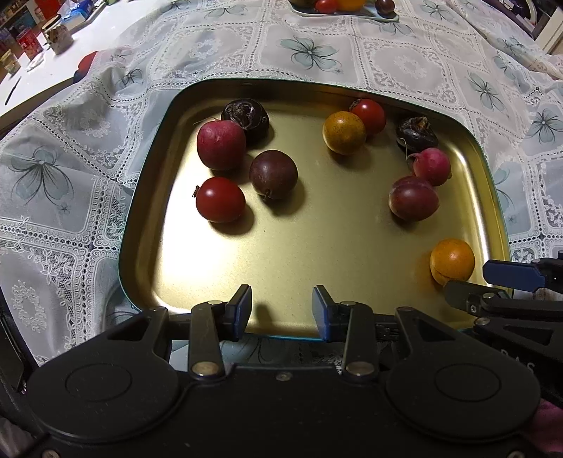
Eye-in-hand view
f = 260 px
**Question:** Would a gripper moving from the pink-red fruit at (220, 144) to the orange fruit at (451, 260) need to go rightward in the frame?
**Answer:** yes

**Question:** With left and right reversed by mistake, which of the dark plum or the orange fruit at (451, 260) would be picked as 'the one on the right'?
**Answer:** the dark plum

